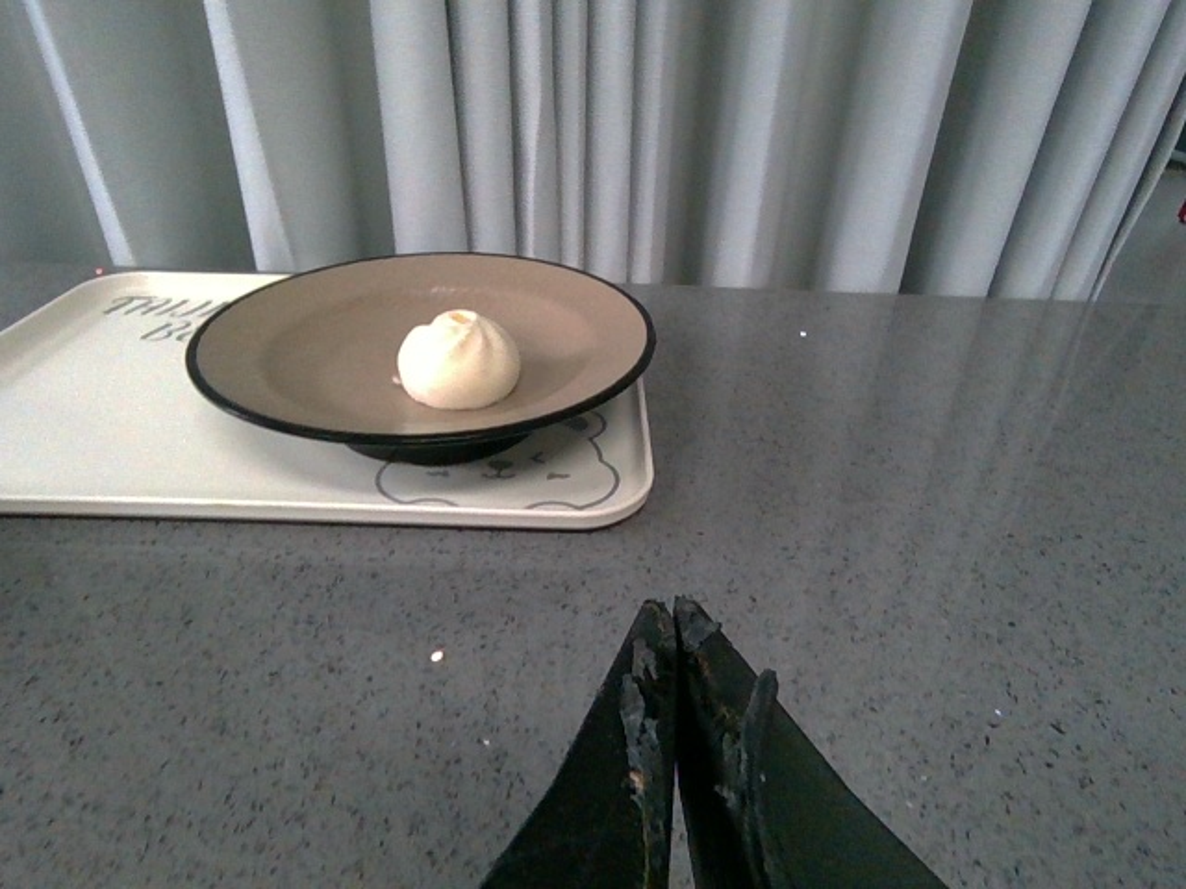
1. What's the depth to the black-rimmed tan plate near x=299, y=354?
Around 39.4 centimetres.
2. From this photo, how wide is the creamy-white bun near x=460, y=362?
Around 6.0 centimetres.
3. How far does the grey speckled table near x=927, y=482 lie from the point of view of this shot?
Around 36.5 centimetres.
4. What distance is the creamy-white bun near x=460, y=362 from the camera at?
Around 35.2 centimetres.
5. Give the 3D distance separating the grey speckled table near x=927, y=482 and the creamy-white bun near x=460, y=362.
Around 23.7 centimetres.
